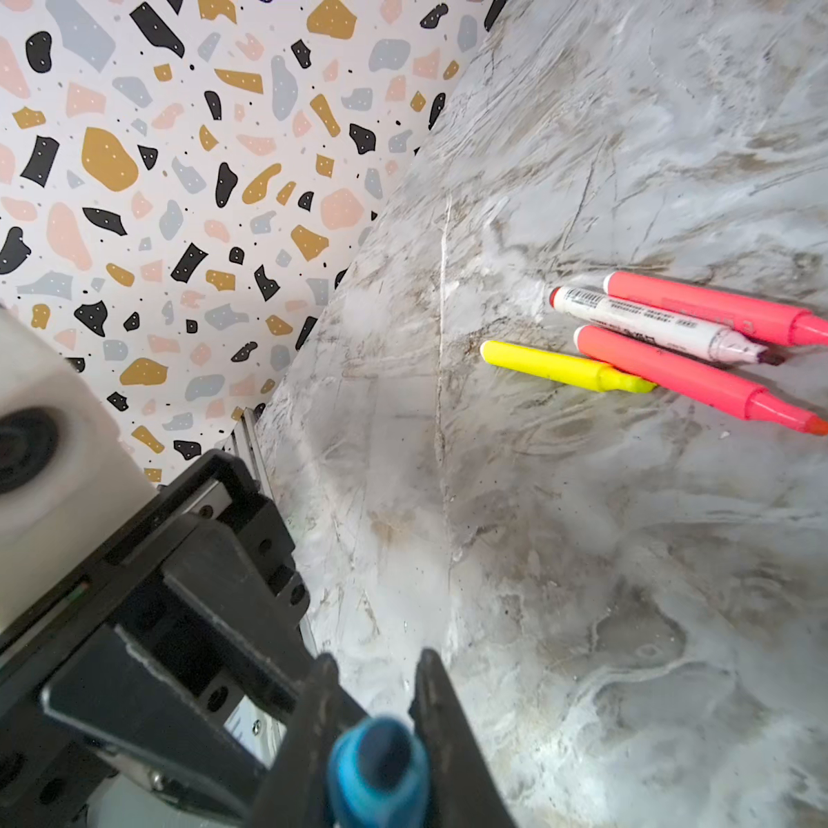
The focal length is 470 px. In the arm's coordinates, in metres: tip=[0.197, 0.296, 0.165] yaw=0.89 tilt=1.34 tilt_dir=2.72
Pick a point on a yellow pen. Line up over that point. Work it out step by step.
Yellow pen: at (591, 375)
Spot straight below the gripper: (679, 762)
Error right in the image ≈ 0.031 m (as if seen from straight overhead; perspective puts the point's pixel left of the landing spot)
Error up in the image ≈ 0.157 m
Image right, in the arm's axes = (cos(yaw), sin(yaw)) = (cos(0.89), sin(0.89)) = (0.629, 0.777)
Image up, in the arm's axes = (-sin(yaw), cos(yaw)) = (-0.777, 0.629)
Move = error right × image right + error up × image up = 0.031 × (0.629, 0.777) + 0.157 × (-0.777, 0.629) = (-0.102, 0.123) m
Target = tip + move = (0.197, 0.296) + (-0.102, 0.123) = (0.095, 0.419) m
Length of the move = √((-0.102)² + 0.123²) = 0.160 m
Lined up before the move (within 0.02 m)? 0.160 ≥ 0.02, so no
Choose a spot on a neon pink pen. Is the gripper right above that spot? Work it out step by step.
Neon pink pen: at (711, 386)
Spot straight below the gripper: (679, 762)
Error right in the image ≈ 0.073 m
Error up in the image ≈ 0.115 m
Image right, in the arm's axes = (cos(yaw), sin(yaw)) = (cos(0.89), sin(0.89)) = (0.629, 0.777)
Image up, in the arm's axes = (-sin(yaw), cos(yaw)) = (-0.777, 0.629)
Move = error right × image right + error up × image up = 0.073 × (0.629, 0.777) + 0.115 × (-0.777, 0.629) = (-0.043, 0.129) m
Target = tip + move = (0.197, 0.296) + (-0.043, 0.129) = (0.154, 0.425) m
Length of the move = √((-0.043)² + 0.129²) = 0.136 m
Lined up (within 0.02 m)? 0.136 ≥ 0.02, so no
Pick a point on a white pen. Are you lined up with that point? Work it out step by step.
White pen: at (665, 329)
Spot straight below the gripper: (679, 762)
Error right in the image ≈ 0.071 m (as if seen from straight overhead; perspective puts the point's pixel left of the landing spot)
Error up in the image ≈ 0.153 m
Image right, in the arm's axes = (cos(yaw), sin(yaw)) = (cos(0.89), sin(0.89)) = (0.629, 0.777)
Image up, in the arm's axes = (-sin(yaw), cos(yaw)) = (-0.777, 0.629)
Move = error right × image right + error up × image up = 0.071 × (0.629, 0.777) + 0.153 × (-0.777, 0.629) = (-0.074, 0.151) m
Target = tip + move = (0.197, 0.296) + (-0.074, 0.151) = (0.123, 0.447) m
Length of the move = √((-0.074)² + 0.151²) = 0.168 m
Lined up (within 0.02 m)? 0.168 ≥ 0.02, so no
